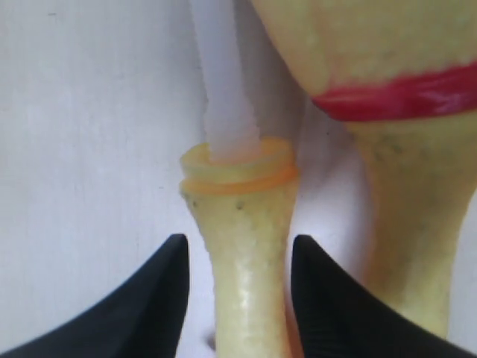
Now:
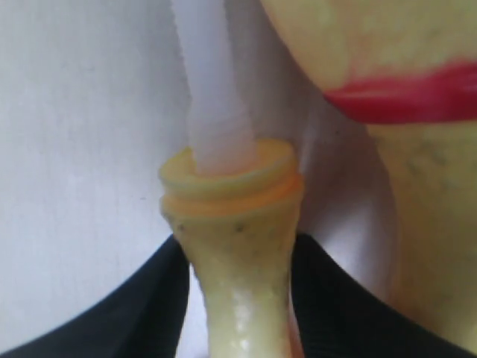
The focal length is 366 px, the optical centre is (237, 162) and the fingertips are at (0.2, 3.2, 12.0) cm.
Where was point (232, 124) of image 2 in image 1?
[242, 122]
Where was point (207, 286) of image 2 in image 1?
[214, 256]
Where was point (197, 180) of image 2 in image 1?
[210, 167]
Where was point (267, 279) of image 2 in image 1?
[263, 251]
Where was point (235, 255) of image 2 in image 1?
[239, 230]
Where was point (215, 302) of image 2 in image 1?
[221, 271]
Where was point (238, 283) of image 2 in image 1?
[239, 253]
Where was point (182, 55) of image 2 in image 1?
[200, 65]
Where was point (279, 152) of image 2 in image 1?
[279, 146]
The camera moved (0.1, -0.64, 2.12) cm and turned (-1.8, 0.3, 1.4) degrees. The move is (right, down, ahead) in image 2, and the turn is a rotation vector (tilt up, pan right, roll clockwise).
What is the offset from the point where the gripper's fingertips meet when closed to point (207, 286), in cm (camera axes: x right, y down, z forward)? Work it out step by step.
Same point in image 1: (214, 256)
Lens distortion: small
Without the rotation = (214, 256) rotated by (1.8, -0.3, -1.4) degrees = (214, 244)
Shift in y = 244 - 286 = -42 px
Pixels from centre = 244 - 162 = 82 px
Depth = (focal length * move down - pixels from centre * move ahead) / shift = (366 * (-0.64) - 82 * 2.12) / (-42) = (-234.24 - 173.84) / (-42) = -408.08 / (-42) = 9.7 cm
Right of the camera = (x - centre x) * depth / focal length = (207 - 237) * 9.7 / 366 = -0.8 cm
Down from the camera = (y - centre y) * depth / focal length = (286 - 162) * 9.7 / 366 = 3.3 cm
From the fingertips = (right, down, depth) - fingertips = (-0.8, 3.3, 9.7) - (0.2, 3.2, 12.0) = (-1.0, 0.1, -2.3) cm
Is that point where the fingertips would close? yes
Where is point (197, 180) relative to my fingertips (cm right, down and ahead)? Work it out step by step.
Same point in image 1: (210, 167)
Lens distortion: small
Without the rotation = (210, 167) rotated by (1.8, -0.3, -1.4) degrees = (208, 156)
Shift in y = 156 - 180 = -24 px
Pixels from centre = 156 - 162 = -6 px
Depth = (focal length * move down - pixels from centre * move ahead) / shift = (366 * (-0.64) - (-6) * 2.12) / (-24) = (-234.24 - (-12.72)) / (-24) = -221.52 / (-24) = 9.2 cm
Right of the camera = (x - centre x) * depth / focal length = (197 - 237) * 9.2 / 366 = -1.0 cm
Down from the camera = (y - centre y) * depth / focal length = (180 - 162) * 9.2 / 366 = 0.5 cm
From the fingertips = (right, down, depth) - fingertips = (-1.0, 0.5, 9.2) - (0.2, 3.2, 12.0) = (-1.2, -2.7, -2.8) cm
Is that point where the fingertips would close? no
